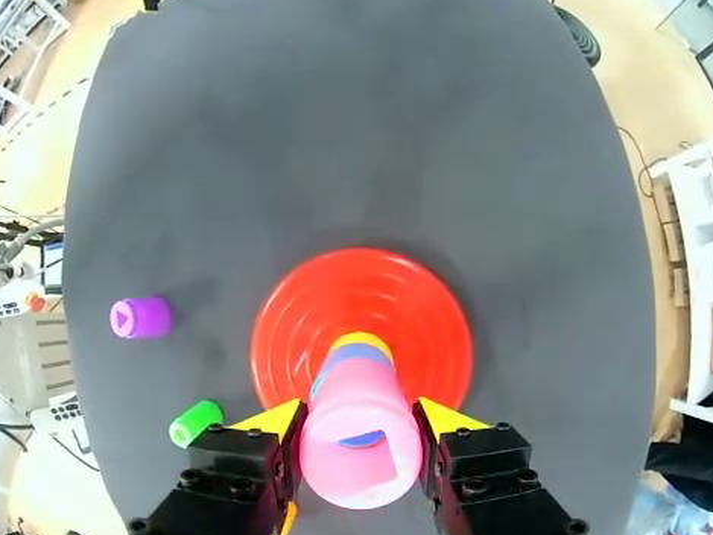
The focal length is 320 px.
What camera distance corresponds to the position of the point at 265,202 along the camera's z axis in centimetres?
26.4

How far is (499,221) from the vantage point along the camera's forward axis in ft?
0.822

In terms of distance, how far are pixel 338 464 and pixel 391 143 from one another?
250mm

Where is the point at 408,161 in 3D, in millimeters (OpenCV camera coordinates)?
(43, -90, 260)

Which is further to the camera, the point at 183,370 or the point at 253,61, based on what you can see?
the point at 253,61

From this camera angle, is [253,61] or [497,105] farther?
[253,61]

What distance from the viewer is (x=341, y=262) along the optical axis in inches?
9.25

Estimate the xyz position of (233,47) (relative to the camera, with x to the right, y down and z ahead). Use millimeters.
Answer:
(-143, -255, 287)

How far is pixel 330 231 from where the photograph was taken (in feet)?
0.846

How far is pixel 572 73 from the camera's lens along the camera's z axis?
26.1 centimetres

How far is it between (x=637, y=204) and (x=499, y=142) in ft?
0.578

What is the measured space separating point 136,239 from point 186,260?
73 millimetres

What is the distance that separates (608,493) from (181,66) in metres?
0.710

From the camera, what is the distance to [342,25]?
28.2 cm

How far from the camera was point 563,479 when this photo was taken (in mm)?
219

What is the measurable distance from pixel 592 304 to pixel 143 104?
0.530 metres

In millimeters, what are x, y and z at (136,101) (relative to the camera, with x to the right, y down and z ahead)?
(-275, -211, 290)

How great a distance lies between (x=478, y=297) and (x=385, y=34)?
0.285 metres

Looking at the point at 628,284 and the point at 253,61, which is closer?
the point at 628,284

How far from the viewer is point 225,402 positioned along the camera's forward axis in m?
0.248

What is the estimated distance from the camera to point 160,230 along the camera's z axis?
268mm
